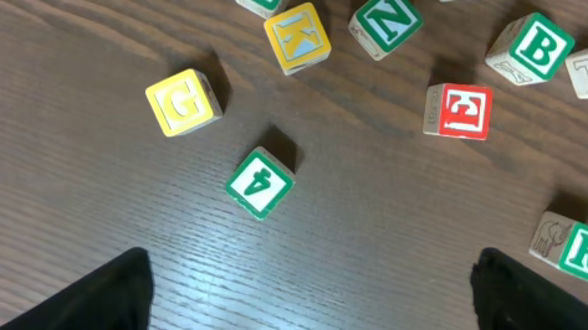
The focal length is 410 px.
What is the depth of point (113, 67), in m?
0.254
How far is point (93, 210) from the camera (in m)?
0.256
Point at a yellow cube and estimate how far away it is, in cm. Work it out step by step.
Position in the image: (296, 31)
Endpoints: (286, 11), (309, 64)
Apparent size = sqrt((309 - 286)^2 + (64 - 11)^2) = 58 px
Actual size ≈ 3.3 cm
Distance = focal length * actual size / apparent size = 410 * 3.3 / 58 = 23.3 cm
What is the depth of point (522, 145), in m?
0.262
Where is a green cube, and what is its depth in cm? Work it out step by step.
Position in the image: (260, 184)
Endpoints: (241, 205), (279, 161)
Apparent size = sqrt((279 - 241)^2 + (205 - 161)^2) = 58 px
Actual size ≈ 3.3 cm
Distance = focal length * actual size / apparent size = 410 * 3.3 / 58 = 23.3 cm
